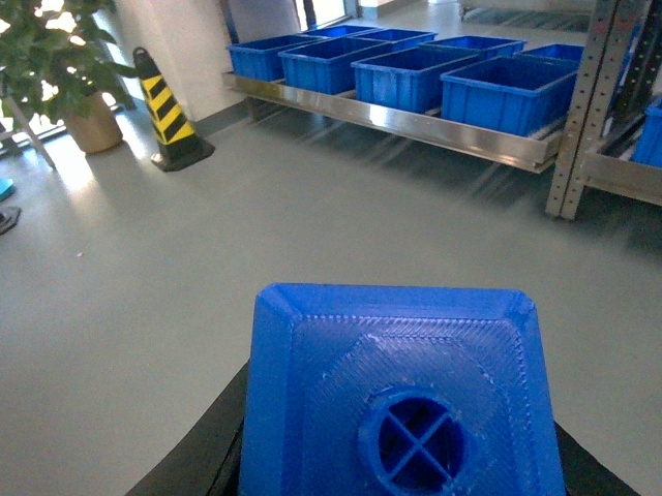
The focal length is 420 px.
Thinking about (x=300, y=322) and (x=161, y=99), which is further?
(x=161, y=99)

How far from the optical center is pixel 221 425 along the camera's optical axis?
0.07 metres

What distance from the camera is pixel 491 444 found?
0.06 metres

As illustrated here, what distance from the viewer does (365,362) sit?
2.54 inches

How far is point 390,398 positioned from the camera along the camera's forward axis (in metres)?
0.06

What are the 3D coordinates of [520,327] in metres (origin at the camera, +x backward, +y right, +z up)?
(-0.066, 0.029, -0.011)

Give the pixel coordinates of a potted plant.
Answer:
(52, 62)

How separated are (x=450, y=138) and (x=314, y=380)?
164.3 centimetres

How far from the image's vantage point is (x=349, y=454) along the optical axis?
6.3 cm

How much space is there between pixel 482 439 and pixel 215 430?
42mm

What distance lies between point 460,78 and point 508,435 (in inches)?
70.14

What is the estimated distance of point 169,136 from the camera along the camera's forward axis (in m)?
2.45

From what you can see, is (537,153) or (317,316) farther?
(537,153)

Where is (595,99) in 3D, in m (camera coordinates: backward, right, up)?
(-1.293, 0.796, 0.497)

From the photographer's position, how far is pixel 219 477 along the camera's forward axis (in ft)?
0.20

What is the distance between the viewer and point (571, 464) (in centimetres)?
6.4
